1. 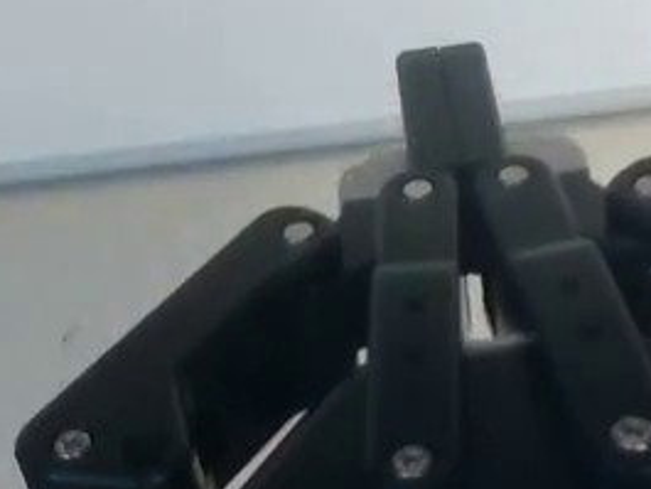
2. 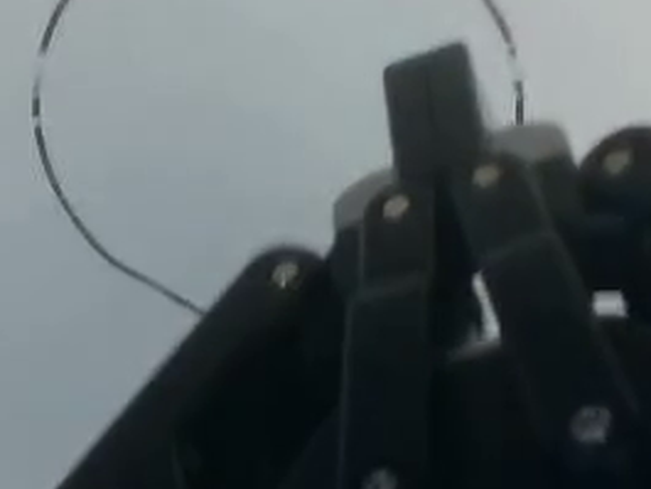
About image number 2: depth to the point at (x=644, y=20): 0.457 metres.
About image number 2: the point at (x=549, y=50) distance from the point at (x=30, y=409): 0.223 metres.
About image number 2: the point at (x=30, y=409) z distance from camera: 0.534 metres.
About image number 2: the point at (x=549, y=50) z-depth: 0.461 metres.
